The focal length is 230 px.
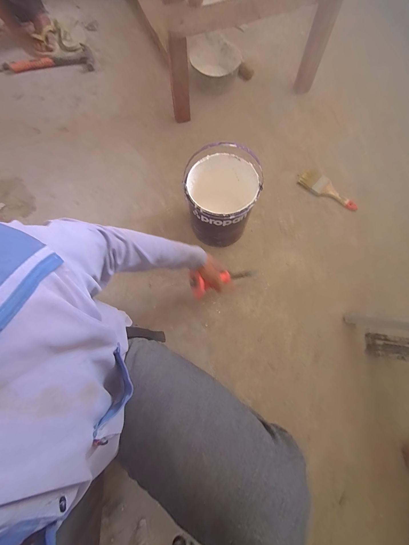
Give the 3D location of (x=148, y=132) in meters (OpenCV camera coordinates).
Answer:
(-0.204, -0.514, 0.837)

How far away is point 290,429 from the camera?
56.3cm

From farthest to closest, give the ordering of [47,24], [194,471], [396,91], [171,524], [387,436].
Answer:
1. [47,24]
2. [396,91]
3. [387,436]
4. [171,524]
5. [194,471]

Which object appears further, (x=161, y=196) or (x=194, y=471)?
(x=161, y=196)

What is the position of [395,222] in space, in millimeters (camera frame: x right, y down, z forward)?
(599, -155, 717)

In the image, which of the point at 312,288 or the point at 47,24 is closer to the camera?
the point at 312,288

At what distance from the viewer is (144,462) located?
10.55 inches

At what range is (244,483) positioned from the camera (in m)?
0.223

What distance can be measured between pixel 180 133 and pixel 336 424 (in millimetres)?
1030

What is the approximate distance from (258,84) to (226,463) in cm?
119.1

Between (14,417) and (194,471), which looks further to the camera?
(194,471)

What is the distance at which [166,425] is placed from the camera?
274mm

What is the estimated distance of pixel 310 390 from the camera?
60.3cm

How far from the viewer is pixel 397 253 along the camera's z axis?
693mm

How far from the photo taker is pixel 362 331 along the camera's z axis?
631mm

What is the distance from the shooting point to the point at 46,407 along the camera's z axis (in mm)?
160

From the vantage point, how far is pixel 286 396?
59.6 centimetres

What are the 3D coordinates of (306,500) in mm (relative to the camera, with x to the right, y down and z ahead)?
(102, 227, 227)

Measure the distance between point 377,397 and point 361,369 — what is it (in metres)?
0.069

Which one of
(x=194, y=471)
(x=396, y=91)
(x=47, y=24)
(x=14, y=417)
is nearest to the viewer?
(x=14, y=417)

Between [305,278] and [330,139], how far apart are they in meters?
0.532

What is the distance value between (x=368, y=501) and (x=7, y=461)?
751 mm

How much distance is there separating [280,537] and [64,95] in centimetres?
128.4
